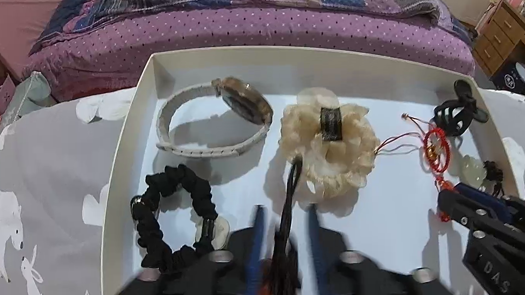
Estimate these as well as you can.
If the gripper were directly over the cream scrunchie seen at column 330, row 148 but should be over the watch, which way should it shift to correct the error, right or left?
left

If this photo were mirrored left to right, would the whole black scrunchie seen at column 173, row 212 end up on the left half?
no

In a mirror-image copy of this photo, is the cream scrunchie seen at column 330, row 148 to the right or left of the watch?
left

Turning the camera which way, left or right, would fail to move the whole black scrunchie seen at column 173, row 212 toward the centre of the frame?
right

